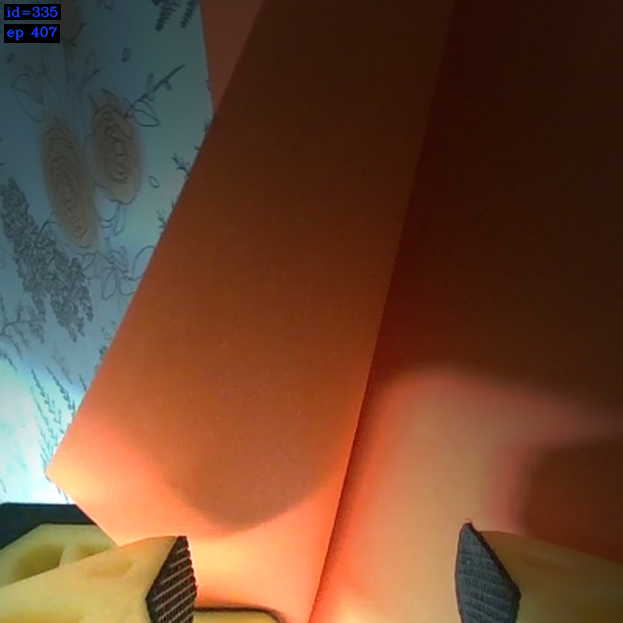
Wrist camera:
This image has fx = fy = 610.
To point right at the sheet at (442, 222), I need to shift 0.017 m right and 0.048 m up.
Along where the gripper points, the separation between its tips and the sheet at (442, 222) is 0.019 m.
